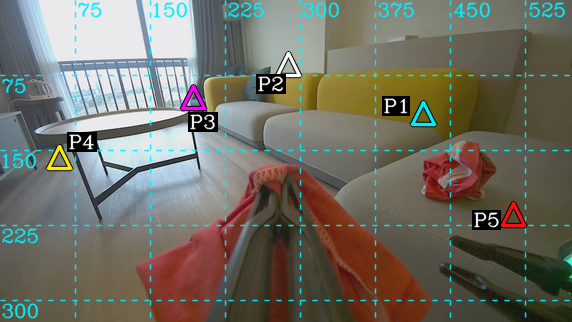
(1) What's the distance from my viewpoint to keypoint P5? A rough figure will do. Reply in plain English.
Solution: 0.4 m.
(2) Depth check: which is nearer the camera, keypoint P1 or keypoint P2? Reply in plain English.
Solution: Keypoint P1 is the nearer one.
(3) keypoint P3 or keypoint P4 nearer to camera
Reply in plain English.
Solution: The closer one is keypoint P4.
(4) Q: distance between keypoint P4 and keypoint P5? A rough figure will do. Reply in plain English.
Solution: ~3.1 m
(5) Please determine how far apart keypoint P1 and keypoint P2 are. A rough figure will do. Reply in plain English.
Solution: Estimated: 1.8 m.
